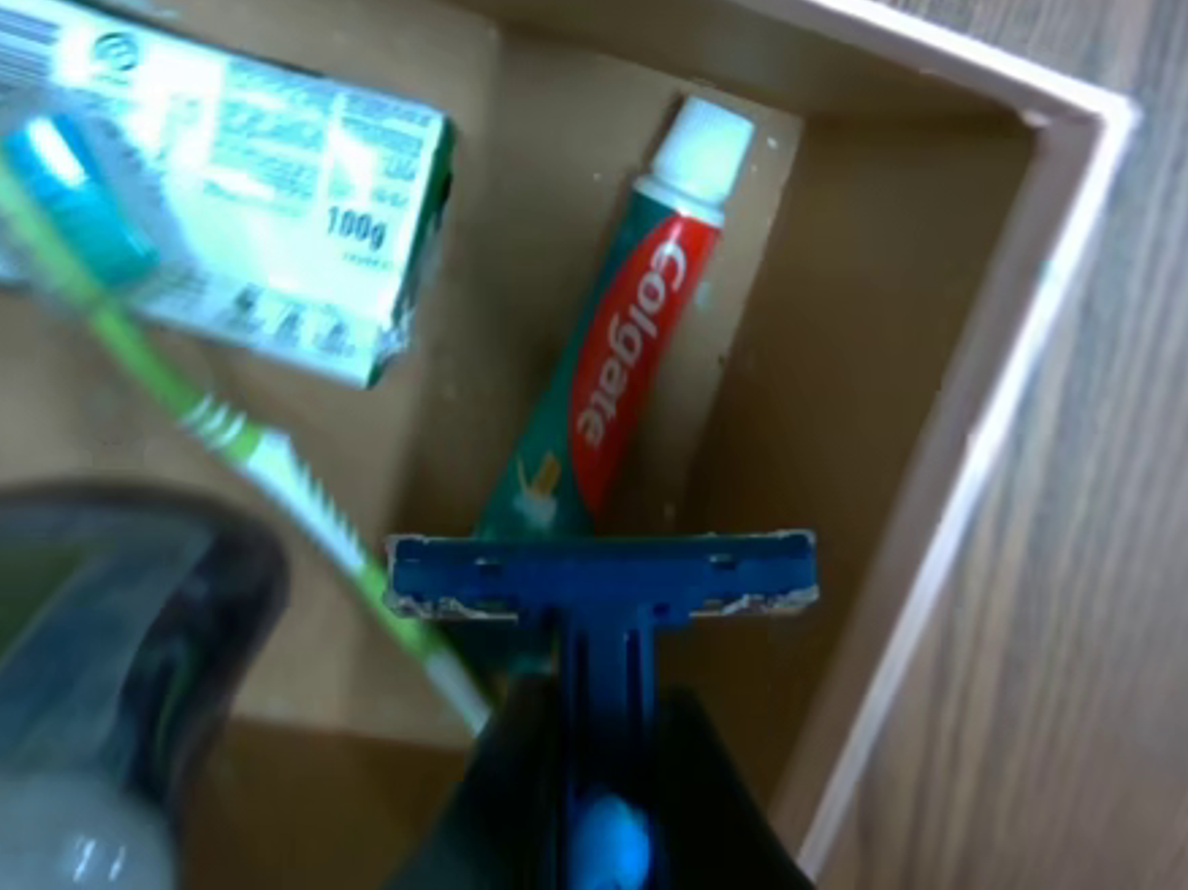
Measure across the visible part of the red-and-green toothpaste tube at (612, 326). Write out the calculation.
Physical size ≈ 1.9 cm
Opposite edges: (583, 313), (662, 349)
Size in the image = √((662 - 583)² + (349 - 313)²) = 87 px
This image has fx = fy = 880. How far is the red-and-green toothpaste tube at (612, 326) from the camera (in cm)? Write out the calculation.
Depth = focal length × physical size / size in the image = 880 × 1.9 / 87 = 19.2 cm
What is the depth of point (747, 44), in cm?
13.0
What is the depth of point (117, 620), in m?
0.153
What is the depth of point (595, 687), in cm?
8.3
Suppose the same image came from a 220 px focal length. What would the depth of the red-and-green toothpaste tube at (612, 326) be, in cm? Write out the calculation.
Depth = focal length × physical size / size in the image = 220 × 1.9 / 87 = 4.8 cm
